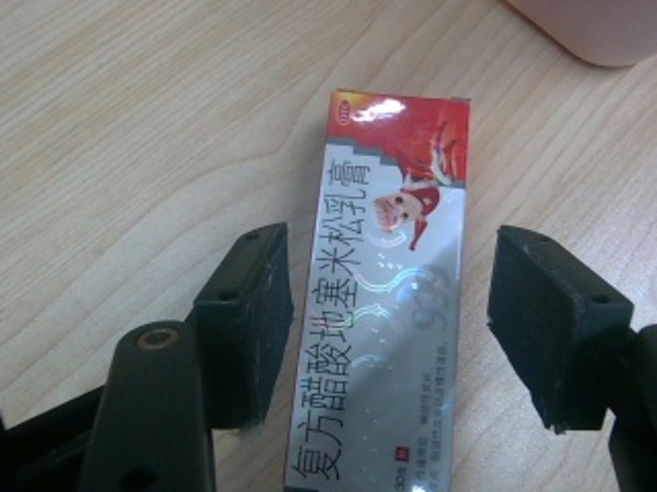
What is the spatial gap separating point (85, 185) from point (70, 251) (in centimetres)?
2.2

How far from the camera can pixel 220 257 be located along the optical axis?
0.142 m

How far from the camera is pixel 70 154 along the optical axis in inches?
6.07

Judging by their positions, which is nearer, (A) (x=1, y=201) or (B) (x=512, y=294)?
(B) (x=512, y=294)

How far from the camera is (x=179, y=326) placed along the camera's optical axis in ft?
0.246

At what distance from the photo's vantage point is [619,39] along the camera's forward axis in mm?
132

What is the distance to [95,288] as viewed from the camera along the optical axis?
0.143m

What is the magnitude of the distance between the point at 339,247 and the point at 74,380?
9.2 centimetres

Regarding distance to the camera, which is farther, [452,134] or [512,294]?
[452,134]

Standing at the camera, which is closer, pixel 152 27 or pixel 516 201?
pixel 516 201

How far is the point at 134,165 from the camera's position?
15.2 cm

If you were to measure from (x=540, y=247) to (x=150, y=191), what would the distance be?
120 millimetres

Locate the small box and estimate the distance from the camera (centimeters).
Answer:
(389,298), 11.1 centimeters

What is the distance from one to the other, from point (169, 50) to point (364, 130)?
0.282 ft

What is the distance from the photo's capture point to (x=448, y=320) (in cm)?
10.9

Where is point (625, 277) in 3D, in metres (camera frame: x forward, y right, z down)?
(0.130, 0.090, 0.010)

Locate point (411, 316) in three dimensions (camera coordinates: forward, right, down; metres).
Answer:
(0.110, 0.021, 0.018)

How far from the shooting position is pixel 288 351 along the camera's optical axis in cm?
13.0
